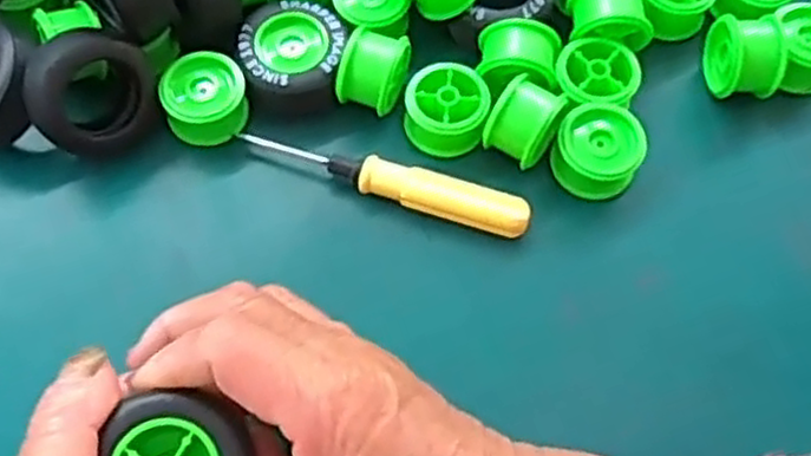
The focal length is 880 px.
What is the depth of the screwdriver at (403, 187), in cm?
35.1
